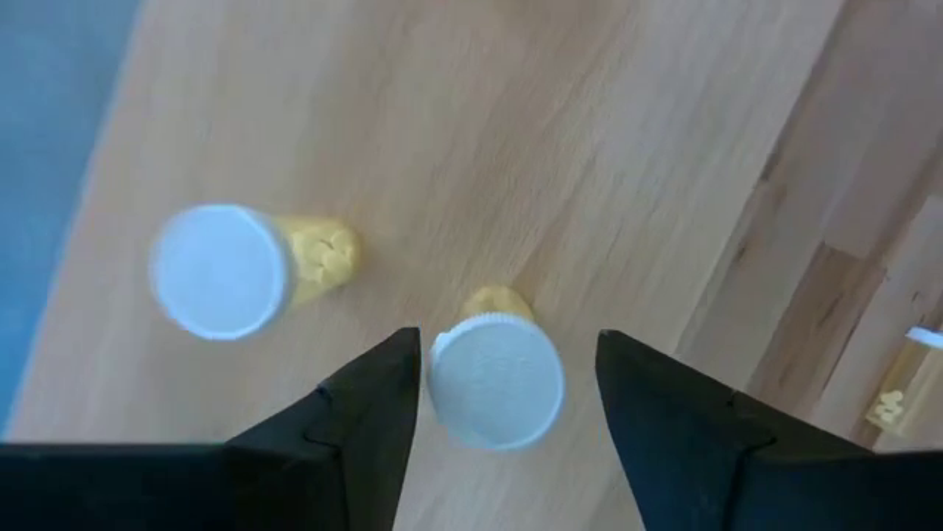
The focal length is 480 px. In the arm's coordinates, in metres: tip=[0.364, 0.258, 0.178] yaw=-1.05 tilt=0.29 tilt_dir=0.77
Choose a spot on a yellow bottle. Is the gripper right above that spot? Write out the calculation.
Yellow bottle: at (494, 375)
Spot straight below the gripper: (518, 353)
Gap right in the image ≈ -0.005 m
Gap up in the image ≈ 0.001 m
Image right, in the arm's axes = (cos(yaw), sin(yaw)) = (cos(-1.05), sin(-1.05)) = (0.498, -0.867)
Image up, in the arm's axes = (-sin(yaw), cos(yaw)) = (0.867, 0.498)
Move = gap right · image right + gap up · image up = -0.005 · (0.498, -0.867) + 0.001 · (0.867, 0.498) = (-0.002, 0.005) m
Goal = tip + move = (0.364, 0.258) + (-0.002, 0.005) = (0.362, 0.263) m
Length of the move = √((-0.002)² + 0.005²) = 0.005 m
Lined up (within 0.02 m)? 0.005 < 0.02, so yes
